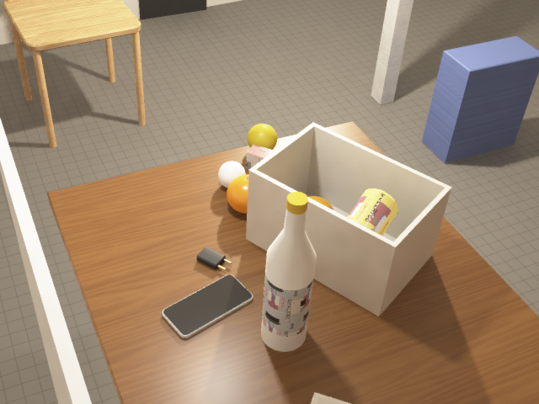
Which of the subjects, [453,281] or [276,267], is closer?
[276,267]

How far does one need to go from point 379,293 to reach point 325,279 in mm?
113

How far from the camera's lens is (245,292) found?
1245 mm

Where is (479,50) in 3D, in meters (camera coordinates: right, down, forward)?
(0.816, -0.590, 2.729)

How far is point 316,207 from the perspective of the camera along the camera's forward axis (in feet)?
3.899

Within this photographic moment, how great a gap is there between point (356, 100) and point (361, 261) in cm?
212.5

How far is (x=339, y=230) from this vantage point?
1.180 metres

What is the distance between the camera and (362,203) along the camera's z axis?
1.238m

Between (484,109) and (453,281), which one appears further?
(484,109)

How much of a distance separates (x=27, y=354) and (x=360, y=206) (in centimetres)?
128.3

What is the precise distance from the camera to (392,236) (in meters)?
1.383

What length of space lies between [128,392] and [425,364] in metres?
0.482

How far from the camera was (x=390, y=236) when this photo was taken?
54.42 inches

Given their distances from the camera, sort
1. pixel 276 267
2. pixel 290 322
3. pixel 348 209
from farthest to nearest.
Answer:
pixel 348 209 > pixel 290 322 > pixel 276 267

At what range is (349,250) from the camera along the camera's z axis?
46.90 inches

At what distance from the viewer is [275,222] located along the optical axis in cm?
127.7

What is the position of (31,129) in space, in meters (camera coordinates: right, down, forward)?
(-0.987, -0.302, 2.916)
